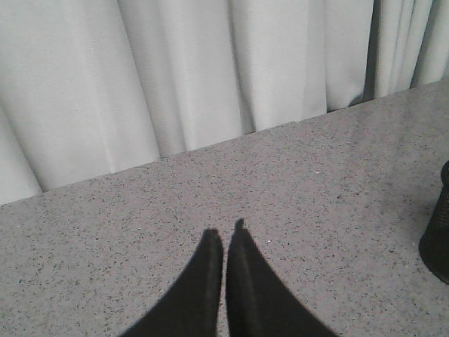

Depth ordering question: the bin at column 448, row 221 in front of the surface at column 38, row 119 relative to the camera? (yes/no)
yes
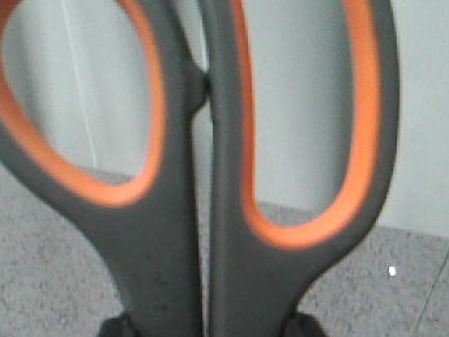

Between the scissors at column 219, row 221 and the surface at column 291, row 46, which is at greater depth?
the surface at column 291, row 46
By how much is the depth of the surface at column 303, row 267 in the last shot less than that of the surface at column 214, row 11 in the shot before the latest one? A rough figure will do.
0.35 m
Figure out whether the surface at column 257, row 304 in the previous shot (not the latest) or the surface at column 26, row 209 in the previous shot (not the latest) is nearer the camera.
the surface at column 257, row 304 in the previous shot (not the latest)
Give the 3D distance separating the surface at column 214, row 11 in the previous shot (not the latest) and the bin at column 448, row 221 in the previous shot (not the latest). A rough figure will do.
approximately 0.34 m
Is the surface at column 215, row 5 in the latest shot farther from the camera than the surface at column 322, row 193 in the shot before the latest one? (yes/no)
no
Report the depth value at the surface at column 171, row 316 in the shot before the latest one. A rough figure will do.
approximately 0.07 m
